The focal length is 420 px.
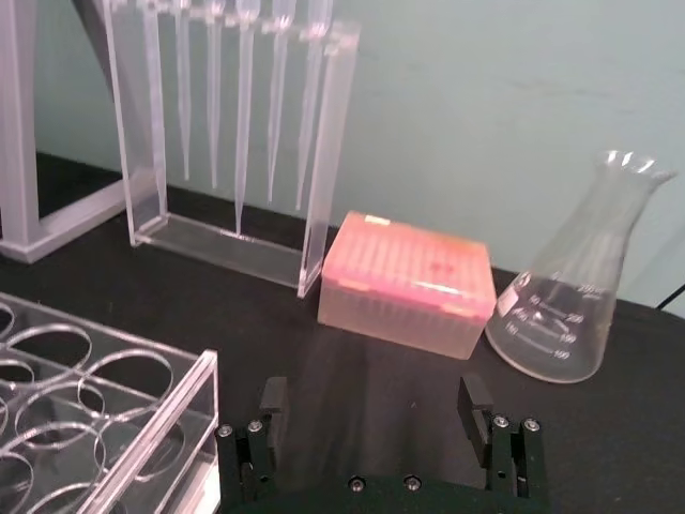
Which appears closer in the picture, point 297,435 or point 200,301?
point 297,435

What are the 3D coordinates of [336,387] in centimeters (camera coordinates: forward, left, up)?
(26.6, 0.3, -8.2)

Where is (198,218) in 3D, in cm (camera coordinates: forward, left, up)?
(41.4, 14.1, 3.8)

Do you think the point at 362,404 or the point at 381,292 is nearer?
the point at 362,404

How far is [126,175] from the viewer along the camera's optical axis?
0.321 metres

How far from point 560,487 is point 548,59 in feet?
1.234

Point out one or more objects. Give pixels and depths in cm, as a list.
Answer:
- pink tip box (409, 281): 28.4 cm
- conical flask (567, 305): 26.9 cm

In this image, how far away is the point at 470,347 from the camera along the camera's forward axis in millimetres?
298

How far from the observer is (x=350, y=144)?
506 mm

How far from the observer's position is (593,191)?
0.252 meters

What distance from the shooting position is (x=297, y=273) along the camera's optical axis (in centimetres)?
35.4

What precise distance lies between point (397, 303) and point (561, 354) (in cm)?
11.5

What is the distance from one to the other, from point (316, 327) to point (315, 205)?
88 millimetres

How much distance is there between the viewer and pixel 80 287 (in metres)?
0.305

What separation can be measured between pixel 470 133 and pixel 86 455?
445 mm

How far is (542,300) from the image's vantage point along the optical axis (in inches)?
10.89

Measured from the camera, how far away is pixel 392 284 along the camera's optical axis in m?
0.284

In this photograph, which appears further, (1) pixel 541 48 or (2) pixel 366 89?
(2) pixel 366 89
